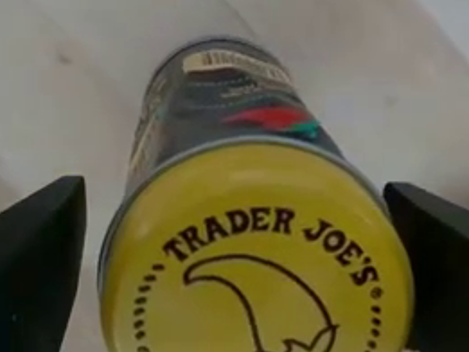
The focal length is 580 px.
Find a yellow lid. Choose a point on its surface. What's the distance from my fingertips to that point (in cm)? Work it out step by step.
Where the fingertips would meet: at (238, 202), depth ≈ 10.9 cm
Yellow lid: at (256, 264), depth ≈ 8.2 cm
Ahead = object depth − fingertip depth = 8.2 − 10.9 = -2.7 cm
Right of the fingertips ≈ 0.0 cm
Down from the fingertips ≈ 0.4 cm
Straight-line distance = √(ahead² + right² + down²) = √((-2.7)² + 0.0² + 0.4²) = 2.7 cm
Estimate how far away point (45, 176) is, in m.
0.197
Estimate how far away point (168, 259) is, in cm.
8.2
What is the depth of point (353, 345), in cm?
8.6
